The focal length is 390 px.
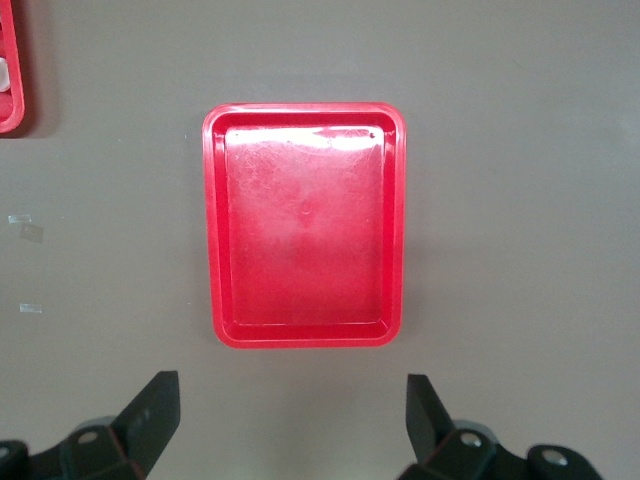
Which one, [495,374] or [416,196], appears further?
[495,374]

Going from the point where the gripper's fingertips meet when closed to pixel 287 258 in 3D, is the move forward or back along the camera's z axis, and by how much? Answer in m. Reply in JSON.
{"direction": "forward", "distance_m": 0.392}

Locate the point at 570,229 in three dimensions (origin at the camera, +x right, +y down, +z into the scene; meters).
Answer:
(0.360, -0.018, 0.557)

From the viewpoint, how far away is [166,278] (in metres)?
0.559

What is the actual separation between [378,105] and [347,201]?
133 mm

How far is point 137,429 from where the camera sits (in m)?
0.116

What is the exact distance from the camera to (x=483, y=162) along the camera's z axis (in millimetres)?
540

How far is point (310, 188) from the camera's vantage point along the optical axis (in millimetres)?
540

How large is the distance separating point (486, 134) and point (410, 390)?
0.482 m

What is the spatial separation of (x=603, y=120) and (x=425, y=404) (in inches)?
23.10

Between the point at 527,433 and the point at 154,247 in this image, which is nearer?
the point at 154,247

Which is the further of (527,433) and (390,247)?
(527,433)

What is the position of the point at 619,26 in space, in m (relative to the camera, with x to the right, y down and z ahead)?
(0.396, -0.287, 0.514)

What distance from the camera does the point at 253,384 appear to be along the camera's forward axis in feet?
1.929

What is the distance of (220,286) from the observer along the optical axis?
0.533m

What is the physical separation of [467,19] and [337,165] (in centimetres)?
25.8

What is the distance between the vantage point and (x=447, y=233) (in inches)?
21.86

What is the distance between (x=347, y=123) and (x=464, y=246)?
0.242 metres

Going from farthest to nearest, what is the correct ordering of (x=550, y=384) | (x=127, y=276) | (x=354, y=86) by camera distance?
1. (x=550, y=384)
2. (x=127, y=276)
3. (x=354, y=86)

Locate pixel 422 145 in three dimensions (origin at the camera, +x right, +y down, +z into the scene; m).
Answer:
(0.138, -0.133, 0.535)

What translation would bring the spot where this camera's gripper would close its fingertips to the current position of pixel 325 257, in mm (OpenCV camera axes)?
(15, -37, 392)

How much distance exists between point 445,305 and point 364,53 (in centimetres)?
37.3

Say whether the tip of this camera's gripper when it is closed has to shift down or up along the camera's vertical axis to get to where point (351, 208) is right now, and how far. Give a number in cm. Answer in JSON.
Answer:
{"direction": "up", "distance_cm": 10.6}

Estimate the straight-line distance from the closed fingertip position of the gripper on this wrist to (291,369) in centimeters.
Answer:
44.4

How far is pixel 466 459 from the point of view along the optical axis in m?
0.097

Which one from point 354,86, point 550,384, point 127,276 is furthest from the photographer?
point 550,384

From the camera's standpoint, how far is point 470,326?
0.579 metres
